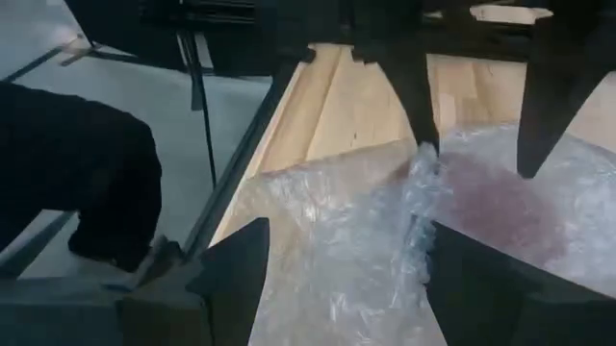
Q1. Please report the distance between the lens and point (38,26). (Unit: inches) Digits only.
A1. 83.4

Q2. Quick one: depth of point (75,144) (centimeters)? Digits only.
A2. 55.6

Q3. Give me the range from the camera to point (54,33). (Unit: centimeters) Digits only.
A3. 205.2

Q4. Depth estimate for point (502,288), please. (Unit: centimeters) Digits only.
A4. 6.2

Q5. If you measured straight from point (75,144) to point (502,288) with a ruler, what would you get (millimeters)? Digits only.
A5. 677

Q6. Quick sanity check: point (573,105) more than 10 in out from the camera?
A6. Nope.

